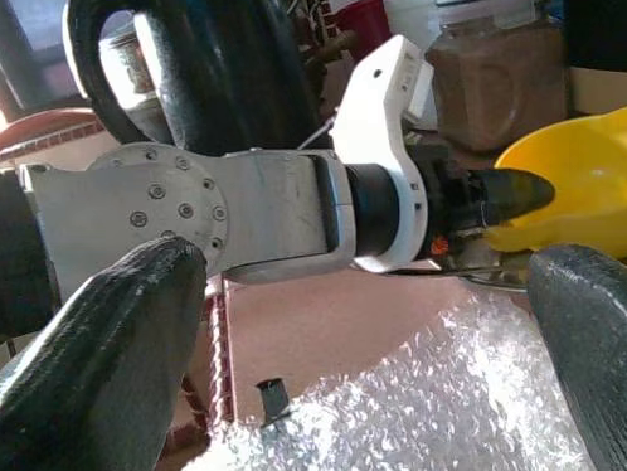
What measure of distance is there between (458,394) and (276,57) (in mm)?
385

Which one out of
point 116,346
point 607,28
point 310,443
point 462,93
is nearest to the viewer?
point 116,346

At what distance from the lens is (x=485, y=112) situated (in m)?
0.481

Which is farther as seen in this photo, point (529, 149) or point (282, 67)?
point (282, 67)

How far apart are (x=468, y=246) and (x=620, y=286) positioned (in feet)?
0.692

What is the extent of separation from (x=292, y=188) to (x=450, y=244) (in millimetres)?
96

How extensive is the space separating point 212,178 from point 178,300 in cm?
12.0

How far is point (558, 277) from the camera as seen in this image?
85mm

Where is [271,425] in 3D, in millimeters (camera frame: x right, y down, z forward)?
(-20, 89, 239)

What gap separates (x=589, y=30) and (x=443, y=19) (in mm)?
134

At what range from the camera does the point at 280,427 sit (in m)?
0.235

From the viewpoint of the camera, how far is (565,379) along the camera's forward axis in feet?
0.275

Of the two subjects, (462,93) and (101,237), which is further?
(462,93)

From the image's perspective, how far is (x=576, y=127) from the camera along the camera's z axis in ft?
1.069

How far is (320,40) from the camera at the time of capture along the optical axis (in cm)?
72.8

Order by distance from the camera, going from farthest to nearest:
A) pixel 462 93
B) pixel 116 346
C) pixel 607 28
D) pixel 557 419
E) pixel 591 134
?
pixel 462 93, pixel 607 28, pixel 591 134, pixel 557 419, pixel 116 346

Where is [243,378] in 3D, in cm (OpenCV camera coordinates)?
(-4.3, 8.8, 31.5)

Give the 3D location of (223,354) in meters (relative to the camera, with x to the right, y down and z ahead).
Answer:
(-0.062, 0.081, 0.349)

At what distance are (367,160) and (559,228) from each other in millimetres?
107

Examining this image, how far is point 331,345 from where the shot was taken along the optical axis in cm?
31.6

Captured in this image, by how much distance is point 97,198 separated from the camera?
0.180 meters

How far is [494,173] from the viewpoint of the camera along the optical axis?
0.904 feet

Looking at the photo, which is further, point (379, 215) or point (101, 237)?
point (379, 215)
